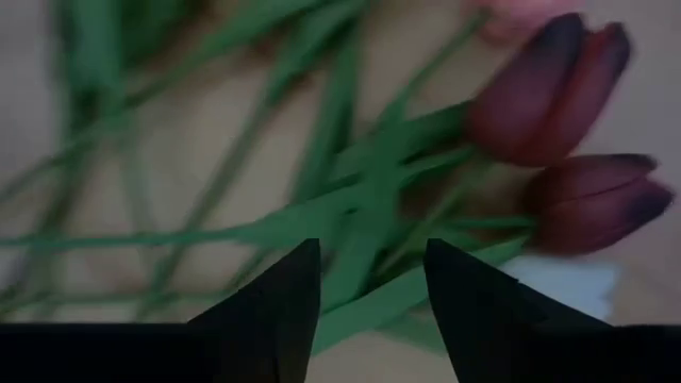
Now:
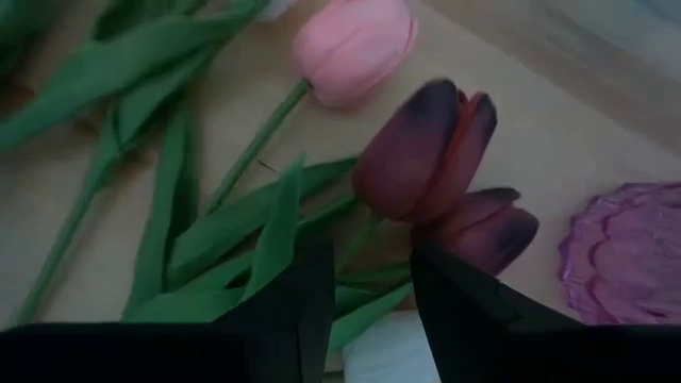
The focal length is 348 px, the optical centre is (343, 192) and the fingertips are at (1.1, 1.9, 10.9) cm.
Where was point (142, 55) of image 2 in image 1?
out of view
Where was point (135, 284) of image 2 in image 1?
[296, 191]
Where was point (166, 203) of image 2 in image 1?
[328, 123]
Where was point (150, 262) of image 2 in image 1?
[311, 173]
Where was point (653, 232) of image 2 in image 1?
out of view
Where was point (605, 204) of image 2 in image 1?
out of view
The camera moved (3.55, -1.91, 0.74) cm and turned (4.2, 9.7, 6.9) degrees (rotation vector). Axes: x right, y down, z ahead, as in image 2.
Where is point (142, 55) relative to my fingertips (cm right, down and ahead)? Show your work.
Match in image 1: out of view, so can't triangulate
Depth ≈ 11.2 cm
Right of the camera ≈ -6.6 cm
Down from the camera ≈ -4.5 cm
From the fingertips = (right, down, depth) − fingertips = (-6.6, -4.5, 11.2) − (1.1, 1.9, 10.9) = (-7.7, -6.4, 0.3) cm
Between the fingers? no
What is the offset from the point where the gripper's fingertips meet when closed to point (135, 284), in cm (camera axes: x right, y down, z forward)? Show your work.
Match in image 1: (296, 191)
Lens distortion: small
Without the rotation = (296, 191) rotated by (-4.2, -9.7, -6.9) degrees = (236, 227)
Parallax in x = 236 − 135 = 101 px
Pixels from centre = 236 − 343 = -107 px
Depth = (focal length × move right − pixels from centre × move ahead) / parallax = (348 × 3.55 − (-107) × 0.74) / 101 = (1235.4 − (-79.18)) / 101 = 1314.58 / 101 = 13.0 cm
Right of the camera = (x − centre x) × depth / focal length = (135 − 343) × 13.0 / 348 = -7.8 cm
Down from the camera = (y − centre y) × depth / focal length = (284 − 192) × 13.0 / 348 = 3.4 cm
From the fingertips = (right, down, depth) − fingertips = (-7.8, 3.4, 13.0) − (1.1, 1.9, 10.9) = (-8.9, 1.5, 2.1) cm
Between the fingers? no
